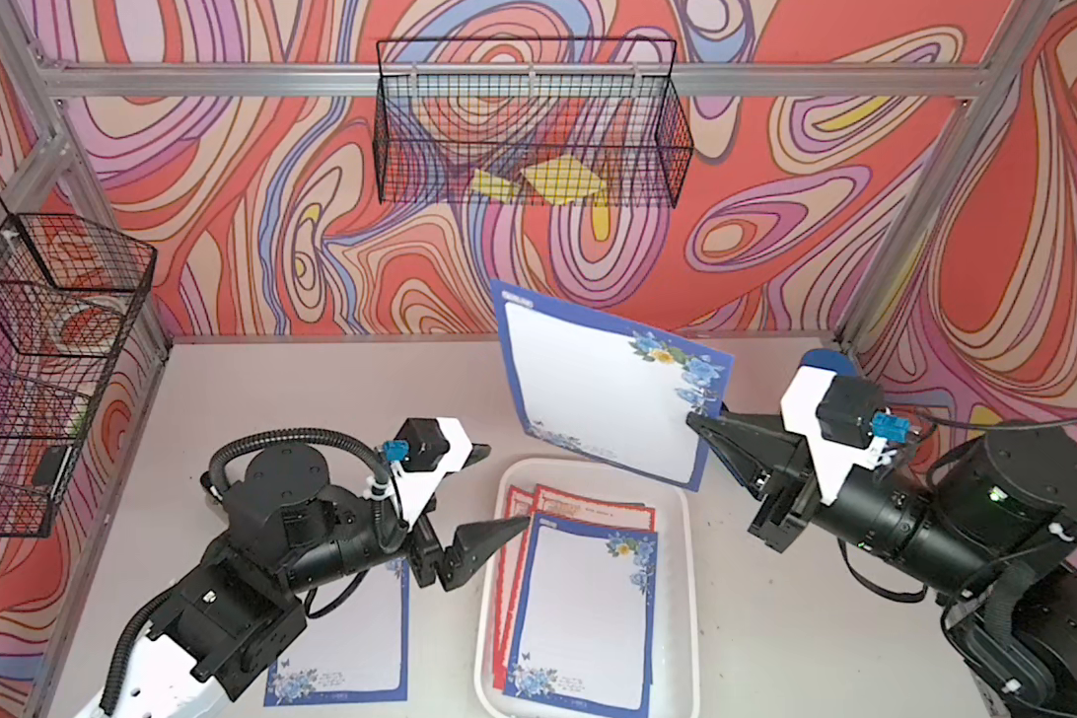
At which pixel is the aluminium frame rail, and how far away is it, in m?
(57, 78), 0.890 m
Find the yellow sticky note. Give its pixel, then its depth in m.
(560, 179), 0.926 m
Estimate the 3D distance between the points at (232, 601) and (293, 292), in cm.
77.5
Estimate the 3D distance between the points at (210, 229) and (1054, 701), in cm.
109.9
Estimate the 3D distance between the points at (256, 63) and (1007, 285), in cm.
97.7
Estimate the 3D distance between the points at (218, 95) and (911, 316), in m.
1.06
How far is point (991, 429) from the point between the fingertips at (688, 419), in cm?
18.4
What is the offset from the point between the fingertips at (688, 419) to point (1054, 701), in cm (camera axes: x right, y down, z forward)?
16.6, 15.6, -12.9
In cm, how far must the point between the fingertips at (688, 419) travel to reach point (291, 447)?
29.0
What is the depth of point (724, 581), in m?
0.95
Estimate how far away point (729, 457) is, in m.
0.53
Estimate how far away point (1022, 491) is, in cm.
37.9
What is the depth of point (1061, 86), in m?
0.82
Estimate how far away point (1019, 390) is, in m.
0.88
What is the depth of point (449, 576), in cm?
56.2
